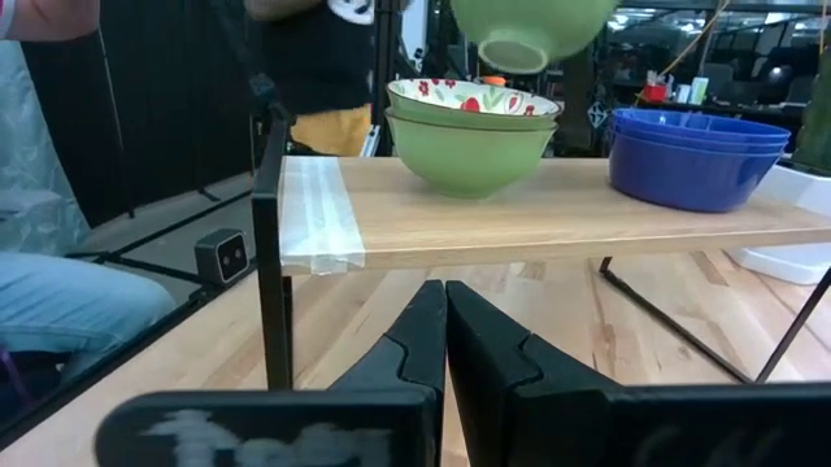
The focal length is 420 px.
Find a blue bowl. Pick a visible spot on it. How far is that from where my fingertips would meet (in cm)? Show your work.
Where the fingertips would meet: pixel (455, 306), depth ≈ 10.9 cm
Blue bowl: pixel (703, 155), depth ≈ 28.5 cm
Forward = object depth − fingertip depth = 28.5 − 10.9 = 17.6 cm
Right of the fingertips ≈ 18.6 cm
Down from the fingertips ≈ -7.3 cm
Straight-line distance = √(forward² + right² + down²) = √(17.6² + 18.6² + (-7.3)²) = 26.6 cm
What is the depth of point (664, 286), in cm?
50.3
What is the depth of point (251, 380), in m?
0.324
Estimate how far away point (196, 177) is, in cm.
278.0
